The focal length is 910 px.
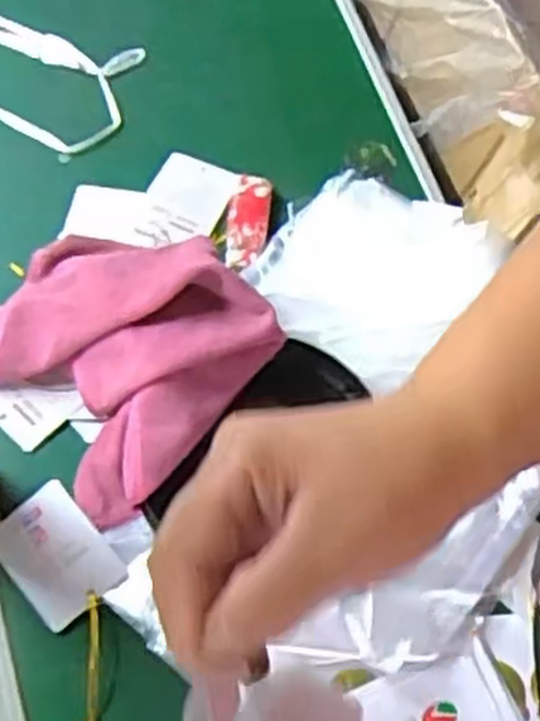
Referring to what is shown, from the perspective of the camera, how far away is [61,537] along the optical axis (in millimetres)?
499

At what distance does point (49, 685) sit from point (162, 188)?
315 mm

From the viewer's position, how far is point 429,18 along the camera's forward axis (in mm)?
643

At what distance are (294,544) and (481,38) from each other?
1.441 ft

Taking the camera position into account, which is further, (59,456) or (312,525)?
(59,456)

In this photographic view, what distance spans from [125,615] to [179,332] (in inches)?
6.17

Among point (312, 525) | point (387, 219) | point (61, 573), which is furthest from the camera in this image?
point (387, 219)

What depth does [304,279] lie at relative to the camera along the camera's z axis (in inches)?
22.49

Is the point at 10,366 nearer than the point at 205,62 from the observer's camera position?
Yes

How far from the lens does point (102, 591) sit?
0.49 meters

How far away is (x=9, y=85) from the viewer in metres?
0.66

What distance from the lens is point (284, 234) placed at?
595 millimetres

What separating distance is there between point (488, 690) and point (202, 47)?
507 millimetres

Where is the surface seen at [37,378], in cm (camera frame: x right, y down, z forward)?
(-13.7, 1.1, 54.4)

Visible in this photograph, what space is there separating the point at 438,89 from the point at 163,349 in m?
0.29

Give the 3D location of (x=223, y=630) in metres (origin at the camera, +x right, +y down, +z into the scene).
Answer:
(-0.014, 0.081, 0.270)

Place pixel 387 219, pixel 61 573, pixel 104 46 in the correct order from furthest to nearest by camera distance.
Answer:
pixel 104 46 → pixel 387 219 → pixel 61 573

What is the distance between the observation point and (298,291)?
0.56 metres

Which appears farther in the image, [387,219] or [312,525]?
[387,219]

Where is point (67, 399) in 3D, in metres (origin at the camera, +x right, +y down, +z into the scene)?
(-0.119, 0.024, 0.540)

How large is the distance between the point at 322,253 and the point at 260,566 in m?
0.34

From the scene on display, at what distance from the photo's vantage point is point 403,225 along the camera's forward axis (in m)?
0.60

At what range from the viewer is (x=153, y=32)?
0.70 meters
